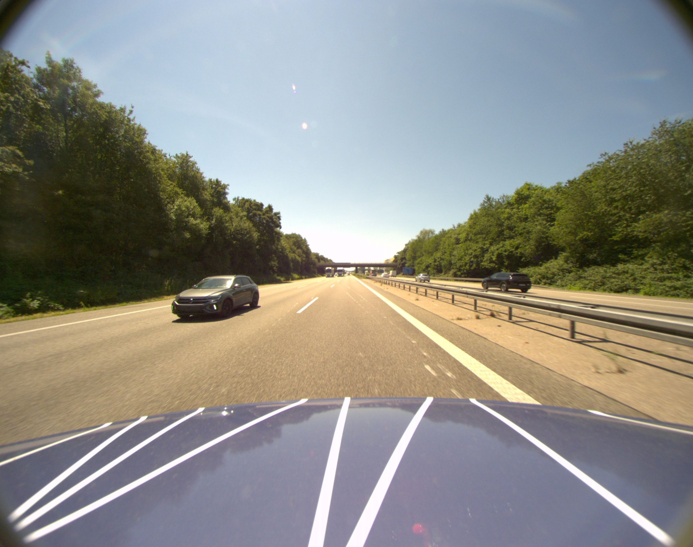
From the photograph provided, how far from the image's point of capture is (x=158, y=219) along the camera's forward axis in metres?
21.6

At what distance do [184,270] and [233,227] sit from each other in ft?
33.0

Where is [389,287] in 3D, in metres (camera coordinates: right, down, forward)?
(4.24, 1.10, 24.57)

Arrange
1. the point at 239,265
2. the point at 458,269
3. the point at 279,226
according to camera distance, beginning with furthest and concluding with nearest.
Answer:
the point at 458,269, the point at 279,226, the point at 239,265

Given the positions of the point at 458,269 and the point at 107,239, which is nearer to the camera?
the point at 107,239

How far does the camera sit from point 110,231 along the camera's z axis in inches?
728

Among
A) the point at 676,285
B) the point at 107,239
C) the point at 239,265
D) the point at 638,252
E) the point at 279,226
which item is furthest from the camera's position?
the point at 279,226

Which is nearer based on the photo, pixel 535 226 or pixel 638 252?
pixel 638 252

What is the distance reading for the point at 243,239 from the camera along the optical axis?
37.2 m

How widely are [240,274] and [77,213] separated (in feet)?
72.7

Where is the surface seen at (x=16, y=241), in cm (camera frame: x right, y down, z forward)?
(-1773, -183, 1302)

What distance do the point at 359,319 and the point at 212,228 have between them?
30.2m

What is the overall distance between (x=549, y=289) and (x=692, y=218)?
17823 mm

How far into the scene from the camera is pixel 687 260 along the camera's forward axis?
21149 mm

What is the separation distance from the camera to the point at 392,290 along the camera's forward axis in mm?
20133

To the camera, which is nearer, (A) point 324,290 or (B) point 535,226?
(A) point 324,290

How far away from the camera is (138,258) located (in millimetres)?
23211

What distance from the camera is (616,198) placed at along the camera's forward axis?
28.3 metres

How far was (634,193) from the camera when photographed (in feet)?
81.3

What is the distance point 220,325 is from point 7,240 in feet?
48.8

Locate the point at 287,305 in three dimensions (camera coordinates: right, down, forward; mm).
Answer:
(-3202, 1550, 12805)

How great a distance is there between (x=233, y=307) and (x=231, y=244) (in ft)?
93.8

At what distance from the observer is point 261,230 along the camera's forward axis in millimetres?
50170
